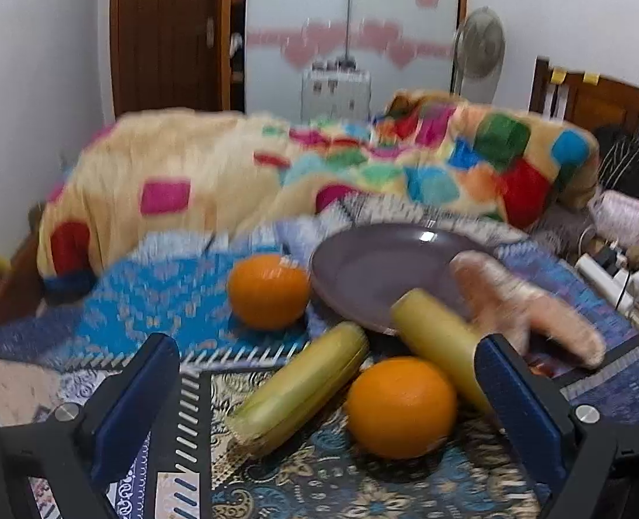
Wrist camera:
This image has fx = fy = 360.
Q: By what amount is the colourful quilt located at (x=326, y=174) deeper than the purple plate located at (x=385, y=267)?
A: 9.2 in.
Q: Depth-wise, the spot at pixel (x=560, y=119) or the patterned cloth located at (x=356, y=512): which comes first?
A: The patterned cloth located at (x=356, y=512).
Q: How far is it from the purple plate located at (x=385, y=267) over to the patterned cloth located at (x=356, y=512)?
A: 9.6 in.
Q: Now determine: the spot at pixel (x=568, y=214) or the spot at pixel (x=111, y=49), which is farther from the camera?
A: The spot at pixel (x=111, y=49).
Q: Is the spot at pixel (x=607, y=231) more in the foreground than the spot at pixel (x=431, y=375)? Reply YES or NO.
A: NO.
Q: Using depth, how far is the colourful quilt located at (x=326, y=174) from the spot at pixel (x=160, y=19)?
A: 94.8 in.
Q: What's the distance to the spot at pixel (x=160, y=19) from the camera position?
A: 78.2 in.
